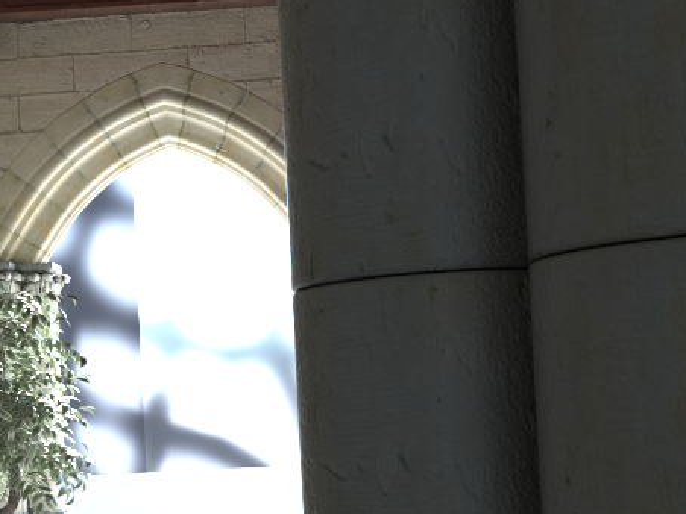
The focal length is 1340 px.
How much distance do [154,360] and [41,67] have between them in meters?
2.36

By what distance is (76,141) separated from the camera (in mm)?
6705

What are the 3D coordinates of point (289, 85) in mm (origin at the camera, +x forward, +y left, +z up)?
(1067, 43, 133)

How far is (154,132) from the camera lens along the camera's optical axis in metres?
6.88

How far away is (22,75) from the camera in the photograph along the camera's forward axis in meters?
6.74

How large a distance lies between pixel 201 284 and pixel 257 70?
2123 millimetres

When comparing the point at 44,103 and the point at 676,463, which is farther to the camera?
the point at 44,103

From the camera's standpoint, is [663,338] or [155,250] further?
[155,250]

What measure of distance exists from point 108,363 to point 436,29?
7674 millimetres

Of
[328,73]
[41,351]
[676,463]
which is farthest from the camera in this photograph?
[41,351]

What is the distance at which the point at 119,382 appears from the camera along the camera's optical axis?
12.7 m

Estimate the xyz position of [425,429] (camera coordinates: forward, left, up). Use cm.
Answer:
(96, -6, -12)

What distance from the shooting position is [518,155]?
3.22 feet

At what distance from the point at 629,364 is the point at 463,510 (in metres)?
0.18

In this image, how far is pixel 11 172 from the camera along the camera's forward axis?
6687 millimetres

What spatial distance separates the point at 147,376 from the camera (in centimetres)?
845

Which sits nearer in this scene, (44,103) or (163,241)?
(44,103)

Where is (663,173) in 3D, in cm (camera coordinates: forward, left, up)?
(83, -19, 5)

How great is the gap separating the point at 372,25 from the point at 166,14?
5951mm

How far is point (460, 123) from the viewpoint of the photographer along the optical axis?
3.20ft

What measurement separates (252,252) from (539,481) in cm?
762

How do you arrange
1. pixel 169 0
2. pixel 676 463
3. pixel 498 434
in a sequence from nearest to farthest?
pixel 676 463 < pixel 498 434 < pixel 169 0

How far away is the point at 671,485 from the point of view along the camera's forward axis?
0.81 metres
